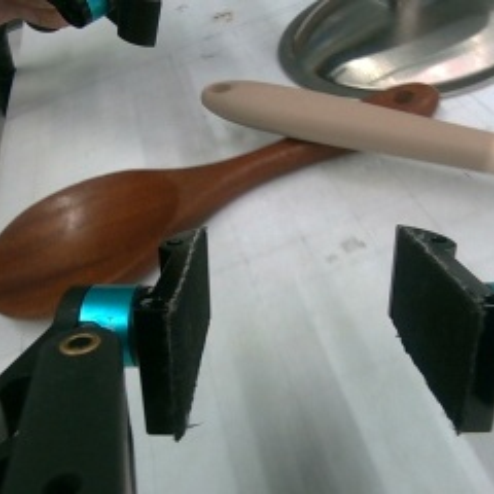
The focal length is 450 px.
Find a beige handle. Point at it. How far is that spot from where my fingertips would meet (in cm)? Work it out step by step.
Where the fingertips would meet: at (291, 271), depth ~ 11.2 cm
Beige handle: at (301, 114), depth ~ 17.9 cm
Forward = object depth - fingertip depth = 17.9 - 11.2 = 6.7 cm
Right of the fingertips ~ 0.9 cm
Down from the fingertips ~ -5.9 cm
Distance = sqrt(forward**2 + right**2 + down**2) = sqrt(6.7**2 + 0.9**2 + (-5.9)**2) = 9.0 cm
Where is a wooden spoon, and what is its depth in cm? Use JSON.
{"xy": [83, 239], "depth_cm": 19.7}
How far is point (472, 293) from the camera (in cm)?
7.2
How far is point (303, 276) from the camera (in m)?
0.165
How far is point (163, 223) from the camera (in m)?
0.180
